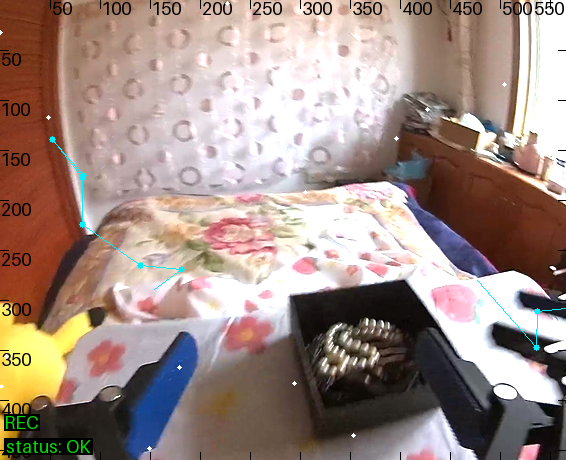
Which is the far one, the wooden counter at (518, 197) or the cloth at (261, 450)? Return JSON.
{"value": "wooden counter"}

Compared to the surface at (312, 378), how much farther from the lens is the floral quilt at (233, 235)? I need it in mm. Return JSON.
{"value_mm": 841}

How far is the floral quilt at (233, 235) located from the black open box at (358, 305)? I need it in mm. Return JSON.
{"value_mm": 794}

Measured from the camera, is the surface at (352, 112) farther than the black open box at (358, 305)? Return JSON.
{"value": true}

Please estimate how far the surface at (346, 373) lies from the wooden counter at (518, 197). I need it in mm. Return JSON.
{"value_mm": 1442}

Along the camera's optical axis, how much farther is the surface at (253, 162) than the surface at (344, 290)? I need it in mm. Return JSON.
{"value_mm": 1706}

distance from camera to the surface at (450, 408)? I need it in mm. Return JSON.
{"value_mm": 69}

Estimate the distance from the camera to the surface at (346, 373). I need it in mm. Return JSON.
{"value_mm": 214}

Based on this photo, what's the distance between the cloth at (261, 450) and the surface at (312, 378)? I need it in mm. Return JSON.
{"value_mm": 79}

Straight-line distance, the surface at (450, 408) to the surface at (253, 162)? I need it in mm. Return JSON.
{"value_mm": 2001}

